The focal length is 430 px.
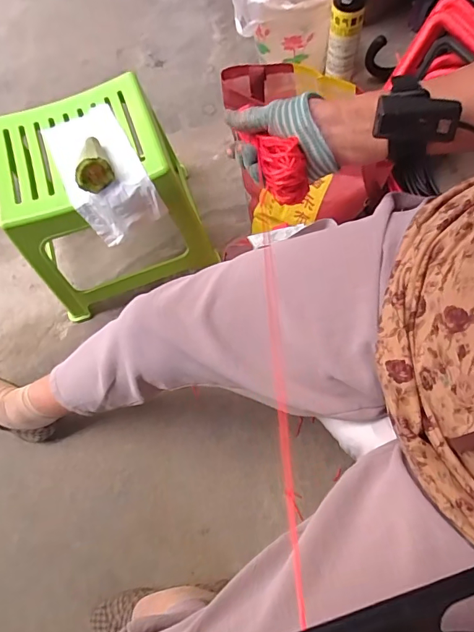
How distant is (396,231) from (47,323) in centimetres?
77.0

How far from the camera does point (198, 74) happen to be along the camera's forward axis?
3.624 feet

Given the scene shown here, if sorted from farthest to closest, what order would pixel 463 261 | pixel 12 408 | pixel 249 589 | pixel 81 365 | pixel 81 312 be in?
pixel 81 312 → pixel 12 408 → pixel 81 365 → pixel 249 589 → pixel 463 261

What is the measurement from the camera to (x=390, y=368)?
336 mm

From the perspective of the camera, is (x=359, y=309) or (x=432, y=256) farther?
(x=359, y=309)

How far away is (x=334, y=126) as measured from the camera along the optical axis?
1.390 ft

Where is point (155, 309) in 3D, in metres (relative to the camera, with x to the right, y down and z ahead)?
(-0.091, -0.006, 0.497)

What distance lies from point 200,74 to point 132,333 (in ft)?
2.845

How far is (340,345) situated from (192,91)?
91.4 centimetres

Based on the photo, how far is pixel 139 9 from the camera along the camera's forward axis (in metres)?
1.188

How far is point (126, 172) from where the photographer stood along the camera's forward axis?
0.699 meters

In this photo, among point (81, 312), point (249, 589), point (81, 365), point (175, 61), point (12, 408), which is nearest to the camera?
point (249, 589)

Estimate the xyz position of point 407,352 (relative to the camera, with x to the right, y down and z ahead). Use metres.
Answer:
(0.135, 0.029, 0.331)

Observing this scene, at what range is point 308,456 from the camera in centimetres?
78.2

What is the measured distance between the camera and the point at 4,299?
971 millimetres

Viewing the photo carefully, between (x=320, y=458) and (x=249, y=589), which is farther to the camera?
(x=320, y=458)

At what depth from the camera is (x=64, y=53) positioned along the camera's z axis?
1159 millimetres

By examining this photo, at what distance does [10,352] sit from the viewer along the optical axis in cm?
92.1

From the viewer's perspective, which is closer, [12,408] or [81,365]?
[81,365]

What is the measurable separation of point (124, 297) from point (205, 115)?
49.2 cm

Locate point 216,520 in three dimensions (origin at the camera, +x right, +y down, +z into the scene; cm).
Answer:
(-3.7, 38.0, 78.9)

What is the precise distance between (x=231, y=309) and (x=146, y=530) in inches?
21.46

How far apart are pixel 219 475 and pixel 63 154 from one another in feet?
2.041
